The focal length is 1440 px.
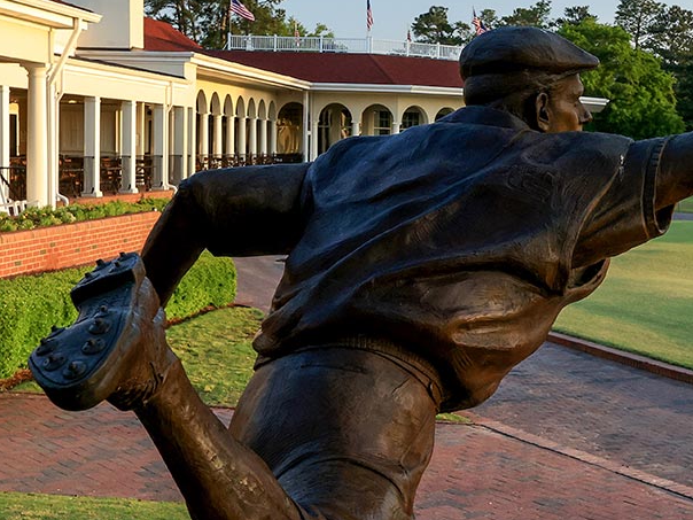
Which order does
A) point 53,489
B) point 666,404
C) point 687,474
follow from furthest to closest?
point 666,404
point 687,474
point 53,489

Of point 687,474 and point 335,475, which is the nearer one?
point 335,475

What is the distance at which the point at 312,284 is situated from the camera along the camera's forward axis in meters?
3.03

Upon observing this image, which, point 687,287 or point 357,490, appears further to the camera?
point 687,287

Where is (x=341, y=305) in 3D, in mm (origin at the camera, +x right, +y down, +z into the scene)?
(-9, 95, 2956)

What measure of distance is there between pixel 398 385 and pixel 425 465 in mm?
176

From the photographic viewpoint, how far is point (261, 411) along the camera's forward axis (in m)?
2.94

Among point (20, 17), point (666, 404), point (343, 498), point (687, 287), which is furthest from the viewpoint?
point (687, 287)

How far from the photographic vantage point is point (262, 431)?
2.91m

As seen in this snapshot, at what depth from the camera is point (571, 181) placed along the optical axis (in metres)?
2.96

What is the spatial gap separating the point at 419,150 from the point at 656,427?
35.1 ft

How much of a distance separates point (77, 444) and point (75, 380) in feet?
30.3

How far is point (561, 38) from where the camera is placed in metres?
3.30

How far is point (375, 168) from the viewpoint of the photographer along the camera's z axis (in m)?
3.23

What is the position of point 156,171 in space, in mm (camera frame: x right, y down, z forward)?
(-4975, -2288, 38979)

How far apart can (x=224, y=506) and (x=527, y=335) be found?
0.98m

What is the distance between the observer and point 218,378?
14215 mm

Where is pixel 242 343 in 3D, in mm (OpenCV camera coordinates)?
(-1198, 988, 16904)

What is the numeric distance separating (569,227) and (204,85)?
42065 millimetres

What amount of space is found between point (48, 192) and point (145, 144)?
22729 millimetres

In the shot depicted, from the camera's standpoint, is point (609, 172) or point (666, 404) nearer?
point (609, 172)

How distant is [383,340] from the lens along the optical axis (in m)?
2.96

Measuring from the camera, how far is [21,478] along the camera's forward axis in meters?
9.75
